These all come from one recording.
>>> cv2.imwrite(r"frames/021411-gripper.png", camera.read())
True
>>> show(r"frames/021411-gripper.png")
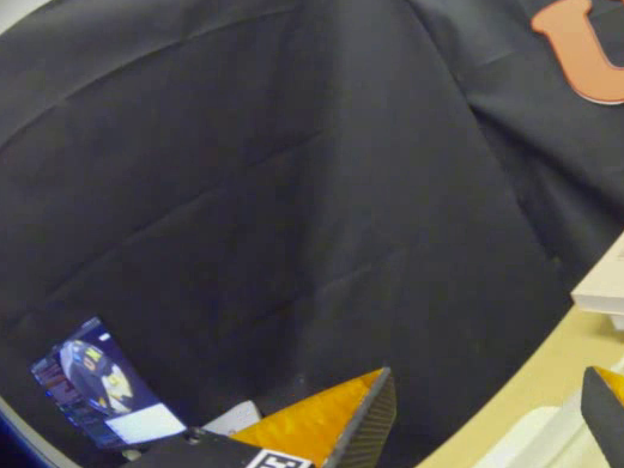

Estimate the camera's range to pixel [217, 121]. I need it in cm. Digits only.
95.3

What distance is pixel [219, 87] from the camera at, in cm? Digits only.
94.9

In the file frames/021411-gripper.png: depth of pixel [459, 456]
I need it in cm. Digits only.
45.2

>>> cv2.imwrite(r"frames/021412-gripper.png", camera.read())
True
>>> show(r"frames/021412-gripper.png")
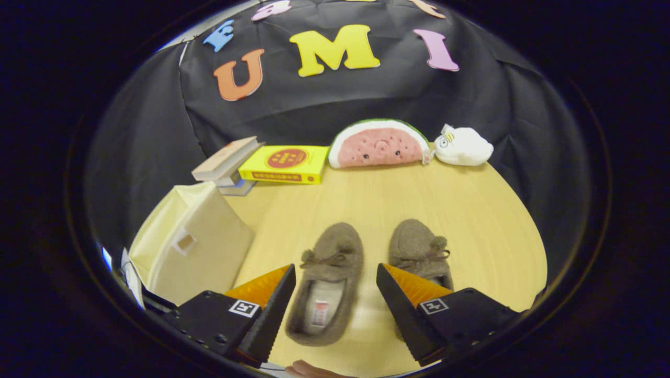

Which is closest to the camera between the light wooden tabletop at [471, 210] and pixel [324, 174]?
light wooden tabletop at [471, 210]

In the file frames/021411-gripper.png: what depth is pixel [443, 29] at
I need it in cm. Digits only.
93.2

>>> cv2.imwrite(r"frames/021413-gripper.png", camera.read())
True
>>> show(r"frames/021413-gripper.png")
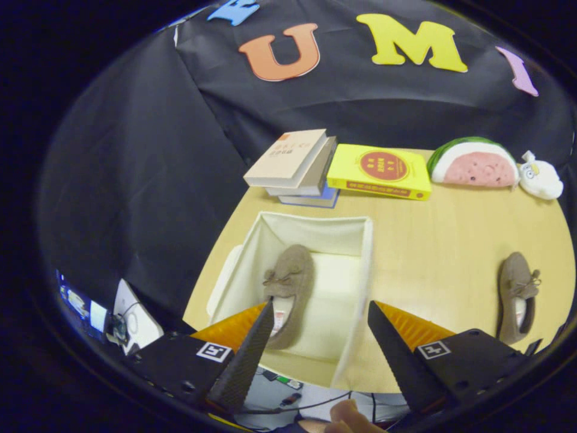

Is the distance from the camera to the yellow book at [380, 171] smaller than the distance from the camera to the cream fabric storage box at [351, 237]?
no

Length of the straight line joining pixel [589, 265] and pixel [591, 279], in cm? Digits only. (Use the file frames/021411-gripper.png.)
46.5

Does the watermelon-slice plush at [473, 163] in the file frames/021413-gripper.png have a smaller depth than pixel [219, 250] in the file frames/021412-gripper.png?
no

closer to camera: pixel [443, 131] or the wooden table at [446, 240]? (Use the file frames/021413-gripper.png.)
wooden table at [446, 240]

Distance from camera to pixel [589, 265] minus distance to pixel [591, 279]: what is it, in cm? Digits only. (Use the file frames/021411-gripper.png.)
35.2

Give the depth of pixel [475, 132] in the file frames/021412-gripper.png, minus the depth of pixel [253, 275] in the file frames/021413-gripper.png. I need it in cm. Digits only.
4.7

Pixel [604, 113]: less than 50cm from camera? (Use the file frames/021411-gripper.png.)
no

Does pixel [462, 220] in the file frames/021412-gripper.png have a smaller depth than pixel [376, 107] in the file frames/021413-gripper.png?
yes

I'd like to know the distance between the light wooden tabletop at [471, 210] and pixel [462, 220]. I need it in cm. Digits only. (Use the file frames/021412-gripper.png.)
4.6

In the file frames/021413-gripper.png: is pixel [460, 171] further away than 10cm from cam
yes

